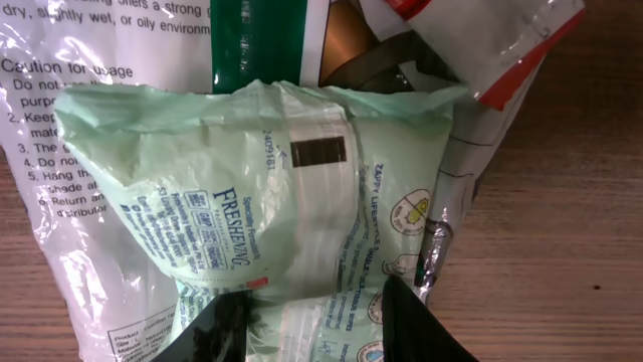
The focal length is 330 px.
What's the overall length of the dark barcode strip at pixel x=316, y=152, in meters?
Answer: about 0.010 m
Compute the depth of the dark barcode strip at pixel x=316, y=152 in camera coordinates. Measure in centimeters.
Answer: about 6.3 cm
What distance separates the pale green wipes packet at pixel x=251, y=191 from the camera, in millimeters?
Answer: about 62 mm
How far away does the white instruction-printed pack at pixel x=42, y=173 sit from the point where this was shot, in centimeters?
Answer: about 7.9 cm
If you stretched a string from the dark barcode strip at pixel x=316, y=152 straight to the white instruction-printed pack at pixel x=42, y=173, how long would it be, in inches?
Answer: about 2.7 in
